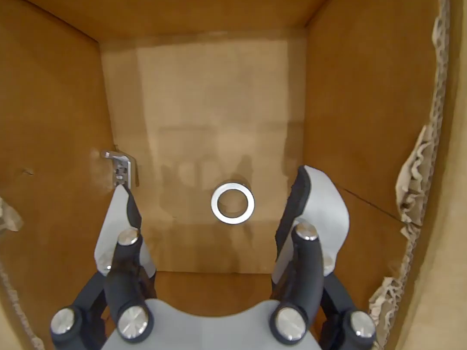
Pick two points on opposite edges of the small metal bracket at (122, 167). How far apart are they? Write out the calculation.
Physical size ~ 4.5 cm
Endpoints: (115, 151), (131, 188)
Size in the image = sqrt((131 - 115)**2 + (188 - 151)**2) = 40 px
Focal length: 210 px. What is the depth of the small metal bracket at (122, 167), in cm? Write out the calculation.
Depth = focal length * physical size / size in the image = 210 * 4.5 / 40 = 23.6 cm
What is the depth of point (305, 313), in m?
0.06
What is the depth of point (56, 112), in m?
0.16
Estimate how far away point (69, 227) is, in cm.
17.1
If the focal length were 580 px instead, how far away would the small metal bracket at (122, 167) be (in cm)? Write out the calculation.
Depth = focal length * physical size / size in the image = 580 * 4.5 / 40 = 65.2 cm
